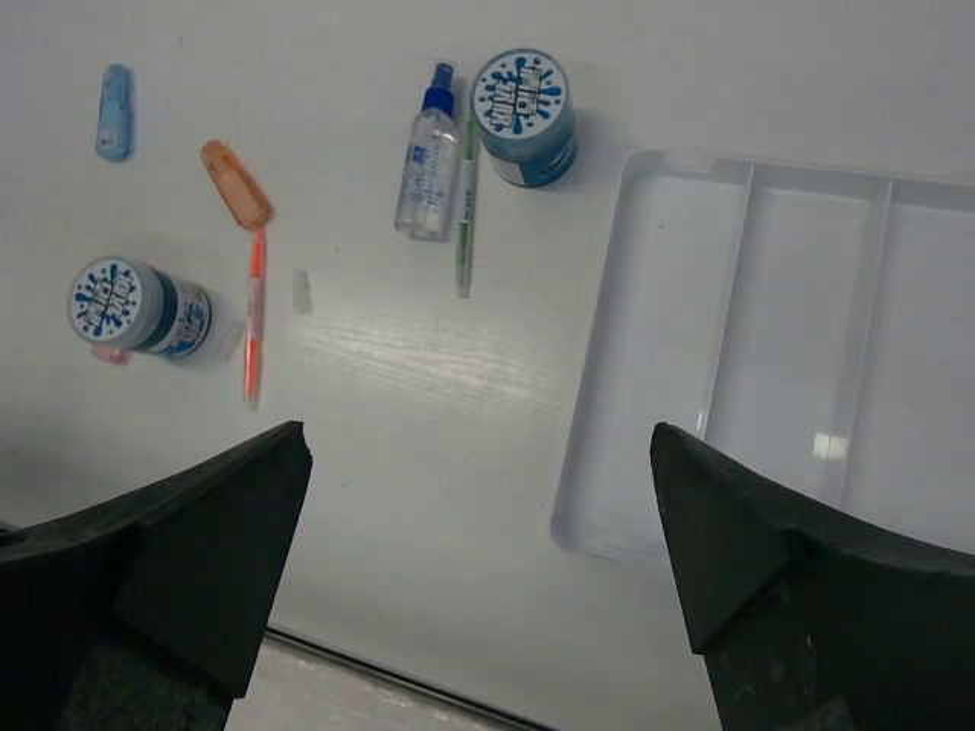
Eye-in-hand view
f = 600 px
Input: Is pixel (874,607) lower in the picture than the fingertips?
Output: Yes.
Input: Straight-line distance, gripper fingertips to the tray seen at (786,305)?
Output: Around 31.1 cm.
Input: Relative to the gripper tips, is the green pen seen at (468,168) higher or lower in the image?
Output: Higher.
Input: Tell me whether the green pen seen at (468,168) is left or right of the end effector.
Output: Left.
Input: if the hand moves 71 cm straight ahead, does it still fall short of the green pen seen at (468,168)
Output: No.
